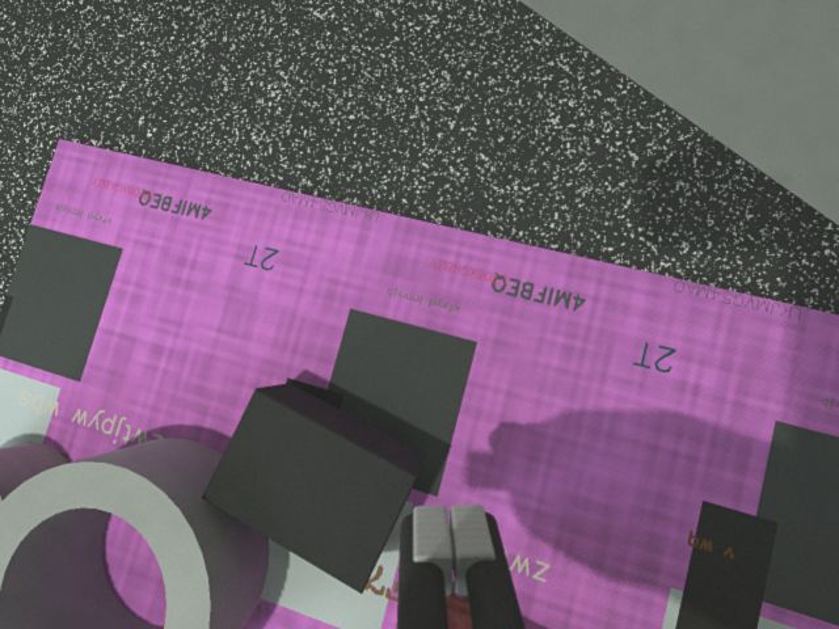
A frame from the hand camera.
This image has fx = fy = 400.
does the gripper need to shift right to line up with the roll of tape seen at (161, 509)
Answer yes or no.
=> No.
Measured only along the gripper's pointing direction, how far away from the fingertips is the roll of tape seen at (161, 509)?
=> The axial distance from the jaws to the roll of tape seen at (161, 509) is 36 mm.
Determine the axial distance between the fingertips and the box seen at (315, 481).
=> Looking down the gripper's axis, the fingertips are behind the box seen at (315, 481) by 43 mm.
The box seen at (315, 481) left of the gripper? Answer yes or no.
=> Yes.
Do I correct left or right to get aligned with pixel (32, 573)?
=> From the hand's current position, pixel (32, 573) is to the left.
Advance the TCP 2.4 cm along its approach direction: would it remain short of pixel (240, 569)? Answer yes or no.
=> Yes.
